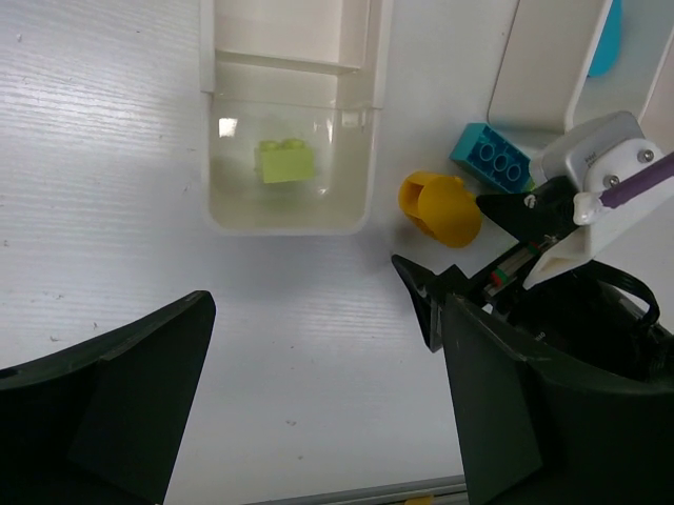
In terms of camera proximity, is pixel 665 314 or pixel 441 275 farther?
pixel 665 314

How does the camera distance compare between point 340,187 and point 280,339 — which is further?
point 280,339

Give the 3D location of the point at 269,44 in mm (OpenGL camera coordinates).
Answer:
(-43, 133, -257)

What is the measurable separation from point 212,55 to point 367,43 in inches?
3.58

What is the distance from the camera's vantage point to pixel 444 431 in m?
0.41

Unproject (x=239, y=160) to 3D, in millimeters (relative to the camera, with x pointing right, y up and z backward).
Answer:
(-64, 63, -273)

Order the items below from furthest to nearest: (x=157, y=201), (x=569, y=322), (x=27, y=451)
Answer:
1. (x=157, y=201)
2. (x=569, y=322)
3. (x=27, y=451)

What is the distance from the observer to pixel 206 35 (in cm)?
19.7

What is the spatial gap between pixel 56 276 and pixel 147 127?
0.11 metres

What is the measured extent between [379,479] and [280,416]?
0.14m

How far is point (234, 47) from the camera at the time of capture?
25.1 centimetres

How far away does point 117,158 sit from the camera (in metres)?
0.25

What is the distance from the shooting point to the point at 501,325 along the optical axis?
0.11 metres

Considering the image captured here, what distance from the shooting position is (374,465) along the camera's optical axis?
1.305 feet

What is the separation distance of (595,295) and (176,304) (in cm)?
20.8

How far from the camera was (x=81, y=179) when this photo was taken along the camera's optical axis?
9.80 inches

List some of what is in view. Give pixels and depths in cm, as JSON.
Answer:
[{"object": "narrow container", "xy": [290, 222], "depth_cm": 25.1}]

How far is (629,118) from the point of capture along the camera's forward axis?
6.69 inches
